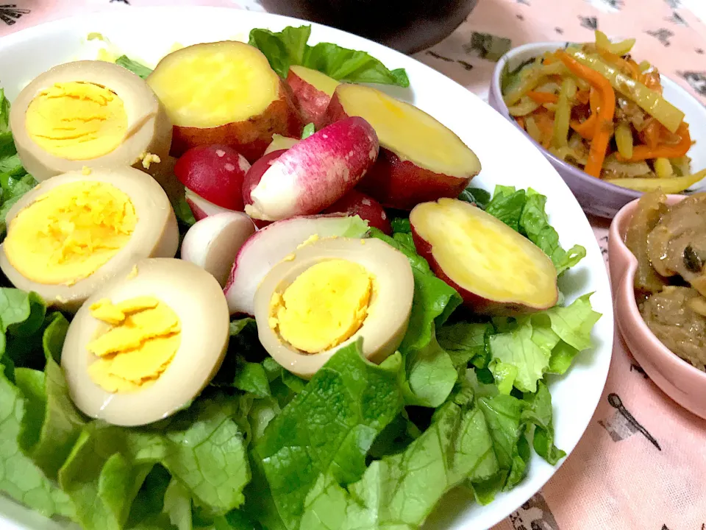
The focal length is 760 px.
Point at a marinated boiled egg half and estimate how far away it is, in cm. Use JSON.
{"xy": [146, 342], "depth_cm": 18.8}
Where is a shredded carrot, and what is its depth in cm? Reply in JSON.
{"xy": [602, 112], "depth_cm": 30.5}
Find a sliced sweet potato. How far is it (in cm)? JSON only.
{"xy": [406, 149], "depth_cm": 23.2}
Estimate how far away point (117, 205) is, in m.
0.204
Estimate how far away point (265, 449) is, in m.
0.188
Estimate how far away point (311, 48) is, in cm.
27.6
